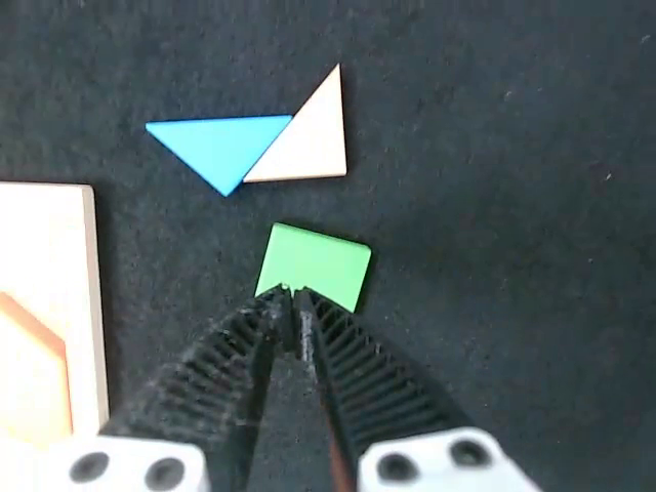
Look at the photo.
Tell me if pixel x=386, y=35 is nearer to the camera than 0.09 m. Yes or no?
no

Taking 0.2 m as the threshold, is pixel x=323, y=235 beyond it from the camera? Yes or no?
no

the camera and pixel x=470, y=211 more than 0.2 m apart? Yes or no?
no

